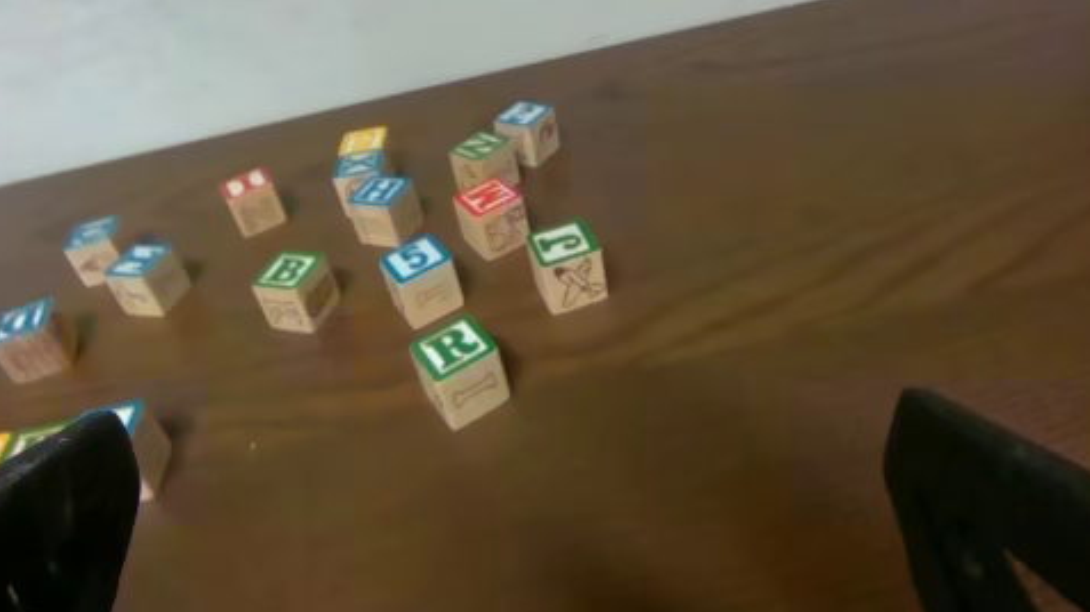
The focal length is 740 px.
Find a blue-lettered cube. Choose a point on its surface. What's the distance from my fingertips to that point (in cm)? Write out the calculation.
Where the fingertips would meet: at (491, 474), depth: about 9.5 cm
Blue-lettered cube: at (421, 277), depth: about 36.0 cm
Forward = object depth - fingertip depth = 36.0 - 9.5 = 26.5 cm
Right of the fingertips: about -3.4 cm
Down from the fingertips: about 0.2 cm
Distance = sqrt(forward^2 + right^2 + down^2) = sqrt(26.5^2 + (-3.4)^2 + 0.2^2) = 26.7 cm
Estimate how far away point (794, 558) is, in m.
0.241
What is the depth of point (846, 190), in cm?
39.4
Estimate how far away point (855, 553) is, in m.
0.238
